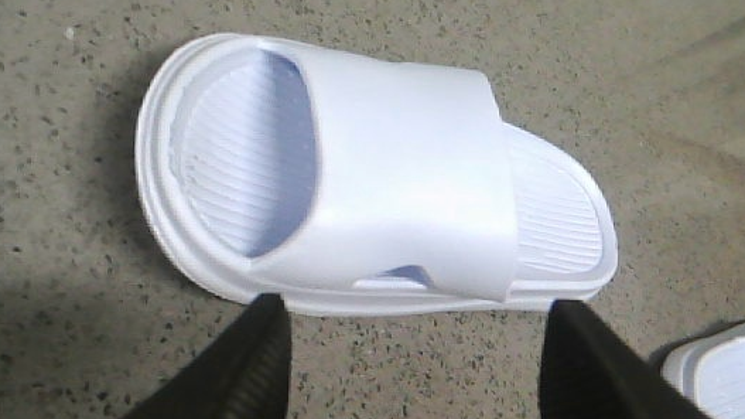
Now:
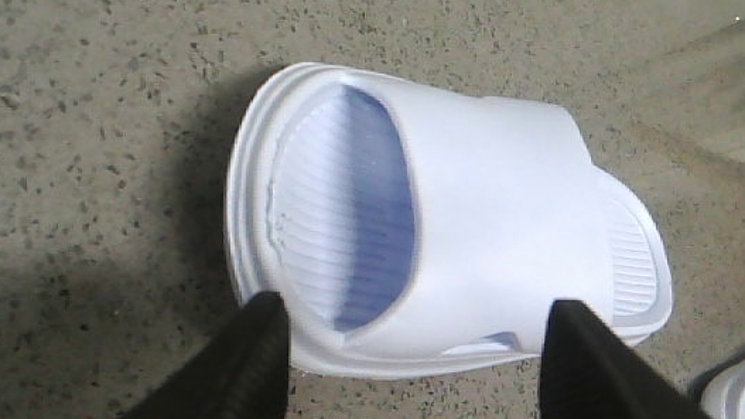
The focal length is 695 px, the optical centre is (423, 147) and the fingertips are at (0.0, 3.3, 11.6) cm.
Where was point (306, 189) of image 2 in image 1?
[226, 140]
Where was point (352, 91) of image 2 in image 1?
[273, 57]
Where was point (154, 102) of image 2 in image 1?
[87, 66]
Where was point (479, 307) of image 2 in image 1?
[381, 240]
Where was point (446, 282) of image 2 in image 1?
[345, 216]
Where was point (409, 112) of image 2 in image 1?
[317, 71]
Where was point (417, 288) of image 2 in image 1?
[316, 220]
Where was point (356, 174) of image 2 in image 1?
[281, 134]
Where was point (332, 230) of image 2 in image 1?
[254, 178]
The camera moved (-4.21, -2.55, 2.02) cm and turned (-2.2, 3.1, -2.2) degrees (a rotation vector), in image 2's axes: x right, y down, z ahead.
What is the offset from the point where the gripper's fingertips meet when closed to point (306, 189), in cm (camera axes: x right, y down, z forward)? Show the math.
Match in image 1: (226, 140)
Lens distortion: small
Corrected for the turn = (226, 140) rotated by (2.2, -3.1, 2.2) degrees = (185, 105)
Shift in x = 185 - 306 = -121 px
Pixels from centre = 185 - 423 = -238 px
Depth = (focal length · move right - pixels from centre · move ahead) / shift = (695 · (-4.21) - (-238) · 2.02) / (-121) = (-2925.95 - (-480.76)) / (-121) = -2445.19 / (-121) = 20.2 cm
Right of the camera = (x - centre x) · depth / focal length = (306 - 423) · 20.2 / 695 = -3.4 cm
Down from the camera = (y - centre y) · depth / focal length = (189 - 147) · 20.2 / 695 = 1.2 cm
Offset = (right, down, depth) - fingertips = (-3.4, 1.2, 20.2) - (0.0, 3.3, 11.6) = (-3.4, -2.1, 8.6) cm
Between the fingers? no
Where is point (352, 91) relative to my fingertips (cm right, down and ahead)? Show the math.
Match in image 1: (273, 57)
Lens distortion: small
Corrected for the turn = (273, 57) rotated by (2.2, -3.1, 2.2) degrees = (236, 22)
Shift in x = 236 - 352 = -116 px
Pixels from centre = 236 - 423 = -187 px
Depth = (focal length · move right - pixels from centre · move ahead) / shift = (695 · (-4.21) - (-187) · 2.02) / (-116) = (-2925.95 - (-377.74)) / (-116) = -2548.21 / (-116) = 22.0 cm
Right of the camera = (x - centre x) · depth / focal length = (352 - 423) · 22.0 / 695 = -2.2 cm
Down from the camera = (y - centre y) · depth / focal length = (91 - 147) · 22.0 / 695 = -1.8 cm
Offset = (right, down, depth) - fingertips = (-2.2, -1.8, 22.0) - (0.0, 3.3, 11.6) = (-2.2, -5.1, 10.4) cm
Between the fingers? no
